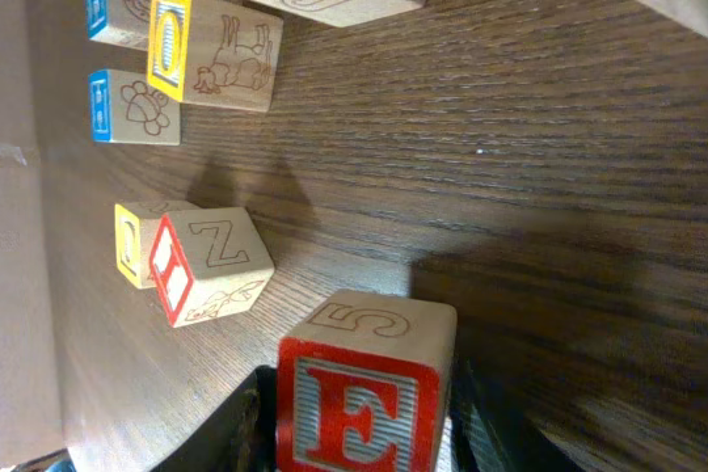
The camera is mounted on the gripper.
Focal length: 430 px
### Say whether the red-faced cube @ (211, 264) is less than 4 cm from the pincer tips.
No.

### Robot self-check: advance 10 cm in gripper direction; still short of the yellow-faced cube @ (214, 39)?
No.

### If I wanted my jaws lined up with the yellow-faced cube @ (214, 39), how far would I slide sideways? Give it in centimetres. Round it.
4 cm left.

